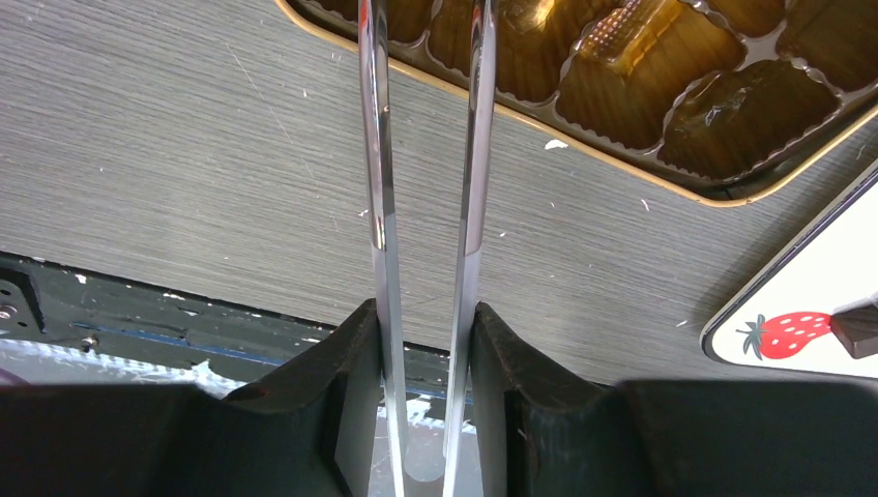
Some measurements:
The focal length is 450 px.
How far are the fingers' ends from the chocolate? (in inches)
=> About 12.0 inches.
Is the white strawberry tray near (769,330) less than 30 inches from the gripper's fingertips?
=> Yes.
